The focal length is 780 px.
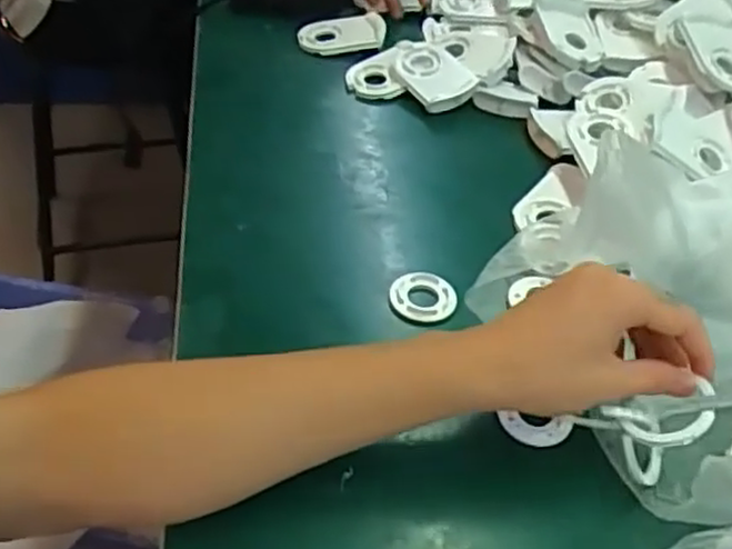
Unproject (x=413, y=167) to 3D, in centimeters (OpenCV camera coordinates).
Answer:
(4.0, -8.9, 64.7)

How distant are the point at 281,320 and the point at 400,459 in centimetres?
12.6

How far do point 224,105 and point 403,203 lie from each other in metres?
0.200

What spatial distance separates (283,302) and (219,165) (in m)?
0.153

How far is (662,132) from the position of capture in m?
0.595

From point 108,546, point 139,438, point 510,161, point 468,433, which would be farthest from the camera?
point 108,546

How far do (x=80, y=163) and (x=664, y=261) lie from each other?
166.5 cm

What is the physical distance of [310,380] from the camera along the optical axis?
39.4 cm

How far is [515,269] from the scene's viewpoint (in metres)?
0.542

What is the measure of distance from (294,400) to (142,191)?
1.554m

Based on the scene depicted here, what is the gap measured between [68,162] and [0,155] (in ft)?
1.259

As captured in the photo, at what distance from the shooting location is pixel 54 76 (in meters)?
1.993

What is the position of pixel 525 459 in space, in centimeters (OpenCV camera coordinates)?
(9.3, 10.7, 45.4)

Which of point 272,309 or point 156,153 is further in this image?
point 156,153

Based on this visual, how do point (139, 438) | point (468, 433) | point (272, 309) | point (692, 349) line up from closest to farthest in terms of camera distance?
point (139, 438) < point (692, 349) < point (468, 433) < point (272, 309)

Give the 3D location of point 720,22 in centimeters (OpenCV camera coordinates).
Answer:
(30.9, -21.9, 67.9)

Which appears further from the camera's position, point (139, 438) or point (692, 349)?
point (692, 349)

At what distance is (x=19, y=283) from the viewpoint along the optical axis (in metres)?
1.308

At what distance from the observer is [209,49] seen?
2.498 feet

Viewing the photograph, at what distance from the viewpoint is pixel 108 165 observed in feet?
6.084

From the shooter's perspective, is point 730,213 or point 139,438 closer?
point 139,438

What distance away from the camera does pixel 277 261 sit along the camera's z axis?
1.789 ft

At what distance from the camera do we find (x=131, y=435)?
37.4 cm
